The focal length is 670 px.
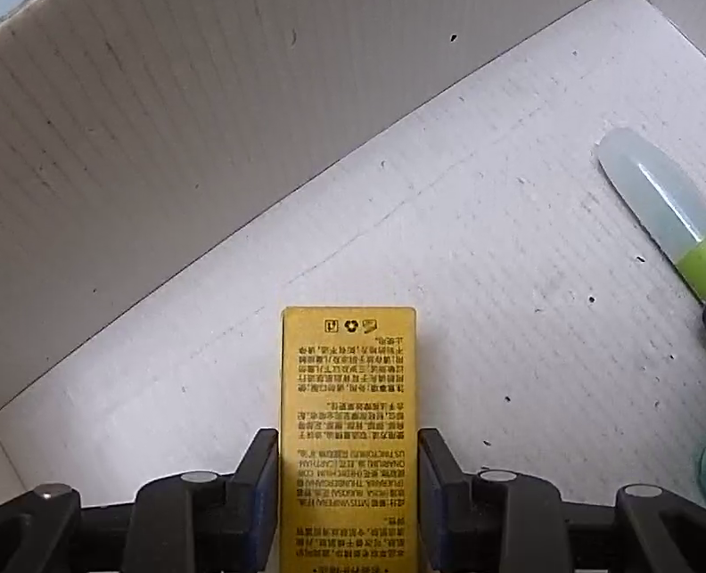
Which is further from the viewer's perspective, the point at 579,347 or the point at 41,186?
the point at 579,347

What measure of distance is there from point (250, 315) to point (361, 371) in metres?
0.049

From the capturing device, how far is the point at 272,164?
0.176 m

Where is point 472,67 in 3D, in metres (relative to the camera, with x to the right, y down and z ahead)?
(0.038, -0.070, 0.204)

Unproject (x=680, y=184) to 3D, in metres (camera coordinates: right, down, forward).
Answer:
(0.097, -0.030, 0.179)

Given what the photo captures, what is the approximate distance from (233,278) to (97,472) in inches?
2.67

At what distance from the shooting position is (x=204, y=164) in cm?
15.5

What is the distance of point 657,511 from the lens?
0.283ft

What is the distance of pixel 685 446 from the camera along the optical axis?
0.170 meters

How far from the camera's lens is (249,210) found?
186 mm

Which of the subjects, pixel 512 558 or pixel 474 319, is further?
pixel 474 319

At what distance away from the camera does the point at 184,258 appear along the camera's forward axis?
0.600 ft

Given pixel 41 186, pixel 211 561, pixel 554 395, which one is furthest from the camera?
pixel 554 395

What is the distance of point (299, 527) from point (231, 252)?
8.5 cm

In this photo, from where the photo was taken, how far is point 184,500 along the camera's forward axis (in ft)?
0.306

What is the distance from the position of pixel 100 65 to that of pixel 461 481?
9.9cm

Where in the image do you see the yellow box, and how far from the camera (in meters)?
(347,397), 0.147 meters

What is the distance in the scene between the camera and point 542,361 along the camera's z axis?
0.179m
